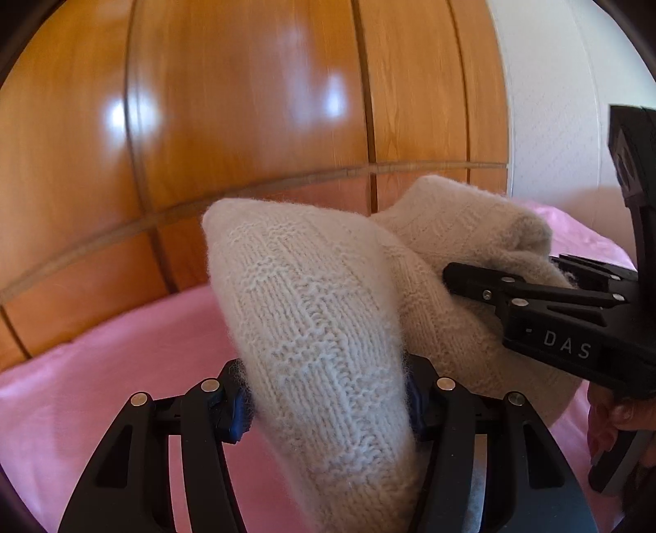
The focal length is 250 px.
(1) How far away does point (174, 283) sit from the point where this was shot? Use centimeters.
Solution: 33.0 cm
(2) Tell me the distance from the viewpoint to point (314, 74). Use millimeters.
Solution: 315 mm
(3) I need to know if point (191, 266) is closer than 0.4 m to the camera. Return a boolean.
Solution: True
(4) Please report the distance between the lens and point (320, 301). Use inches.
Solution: 3.4 in
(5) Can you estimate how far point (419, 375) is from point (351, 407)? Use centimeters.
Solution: 3.1 cm
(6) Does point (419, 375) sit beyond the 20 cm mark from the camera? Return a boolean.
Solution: False
